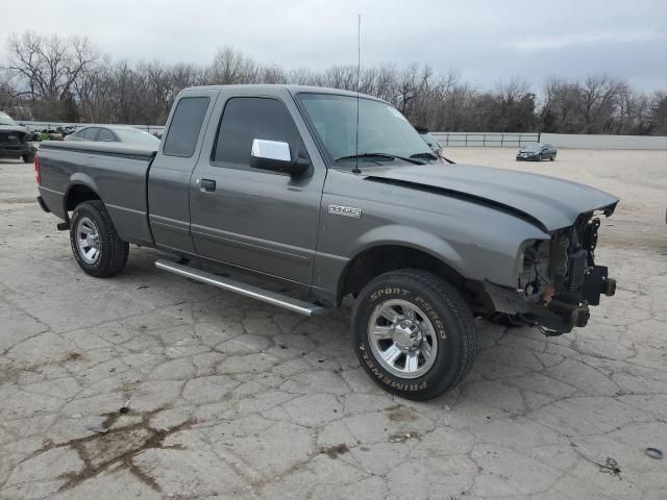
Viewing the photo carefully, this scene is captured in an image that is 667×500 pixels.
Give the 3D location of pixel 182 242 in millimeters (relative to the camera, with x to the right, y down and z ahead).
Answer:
(-1316, -68, 4902)

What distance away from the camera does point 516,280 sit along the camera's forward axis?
3.09m

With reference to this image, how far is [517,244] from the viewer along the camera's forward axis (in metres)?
3.03

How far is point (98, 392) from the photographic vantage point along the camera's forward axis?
11.8ft

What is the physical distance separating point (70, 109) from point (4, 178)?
50176mm

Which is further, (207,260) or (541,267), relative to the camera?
(207,260)

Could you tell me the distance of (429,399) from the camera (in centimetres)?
351

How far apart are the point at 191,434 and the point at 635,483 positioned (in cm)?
234

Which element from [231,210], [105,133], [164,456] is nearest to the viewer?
[164,456]

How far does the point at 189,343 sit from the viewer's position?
14.5 ft

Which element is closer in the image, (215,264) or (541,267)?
(541,267)

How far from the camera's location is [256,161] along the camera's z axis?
12.3ft

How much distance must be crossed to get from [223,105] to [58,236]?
4.80m

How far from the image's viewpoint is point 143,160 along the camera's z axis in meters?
5.15

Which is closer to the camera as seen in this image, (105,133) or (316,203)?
(316,203)

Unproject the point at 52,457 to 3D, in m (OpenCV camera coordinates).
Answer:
(-1.45, 1.07, 2.89)

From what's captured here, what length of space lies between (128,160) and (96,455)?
10.3ft

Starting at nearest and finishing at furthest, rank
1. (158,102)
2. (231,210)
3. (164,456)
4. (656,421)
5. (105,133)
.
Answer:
1. (164,456)
2. (656,421)
3. (231,210)
4. (105,133)
5. (158,102)

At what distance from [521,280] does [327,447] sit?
1.44 meters

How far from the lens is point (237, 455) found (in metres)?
2.96

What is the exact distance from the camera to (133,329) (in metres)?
4.65

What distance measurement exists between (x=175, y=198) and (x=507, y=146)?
65.0 m

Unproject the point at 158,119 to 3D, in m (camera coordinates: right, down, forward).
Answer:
(-19.62, -14.70, 63.03)
